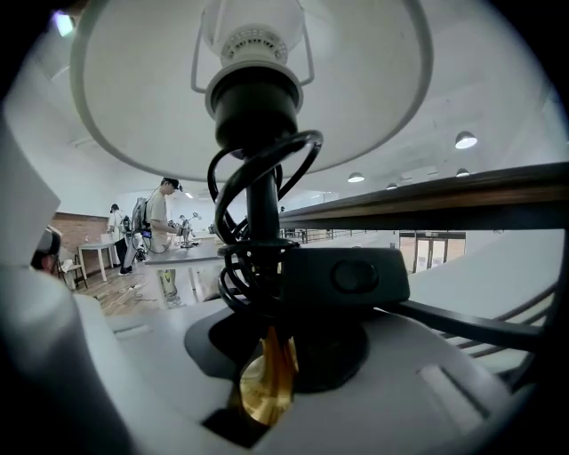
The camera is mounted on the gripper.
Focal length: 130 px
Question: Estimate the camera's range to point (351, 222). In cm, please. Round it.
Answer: 30 cm

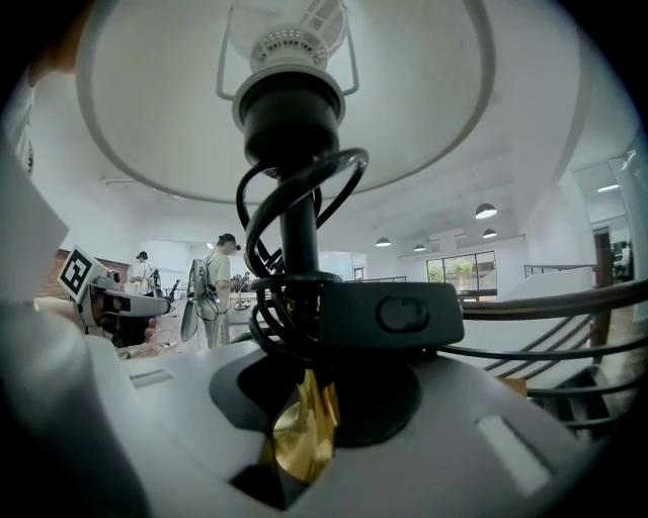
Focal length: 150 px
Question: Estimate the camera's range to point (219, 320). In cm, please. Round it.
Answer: 127 cm

